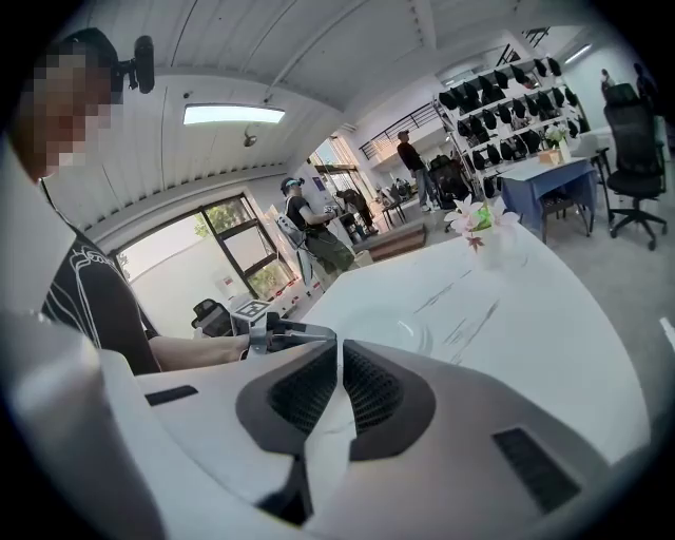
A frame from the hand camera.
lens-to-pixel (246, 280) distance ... 2.70 meters
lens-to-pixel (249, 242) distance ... 2.99 meters
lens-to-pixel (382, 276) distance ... 0.52 meters
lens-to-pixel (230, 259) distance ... 2.56 meters
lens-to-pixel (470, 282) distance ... 0.27 meters
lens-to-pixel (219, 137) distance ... 1.53 meters
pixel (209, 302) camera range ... 1.64 meters
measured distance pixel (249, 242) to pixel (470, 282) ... 3.50 meters
